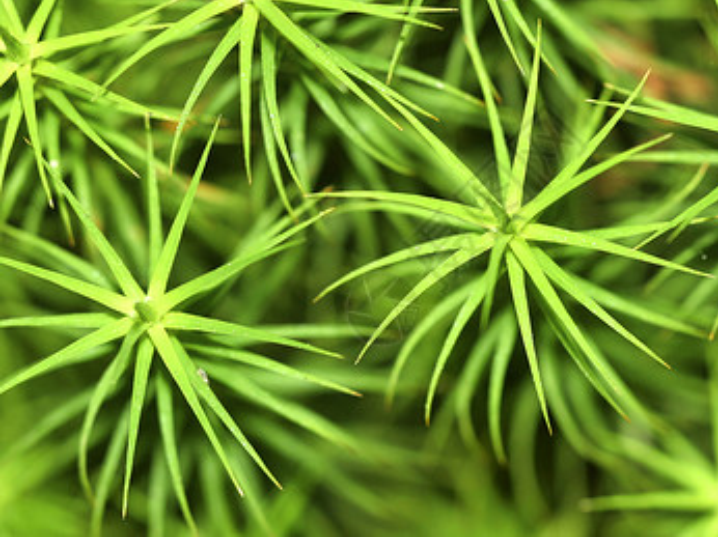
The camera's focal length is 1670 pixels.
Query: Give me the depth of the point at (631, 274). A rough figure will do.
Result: 89 millimetres
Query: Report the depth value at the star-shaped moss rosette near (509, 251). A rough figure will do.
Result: 75 millimetres
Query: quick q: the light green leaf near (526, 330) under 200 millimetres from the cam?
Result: Yes
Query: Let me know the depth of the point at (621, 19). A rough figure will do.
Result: 93 millimetres
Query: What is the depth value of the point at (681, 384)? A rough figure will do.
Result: 90 millimetres
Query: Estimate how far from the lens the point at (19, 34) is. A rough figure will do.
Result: 77 millimetres
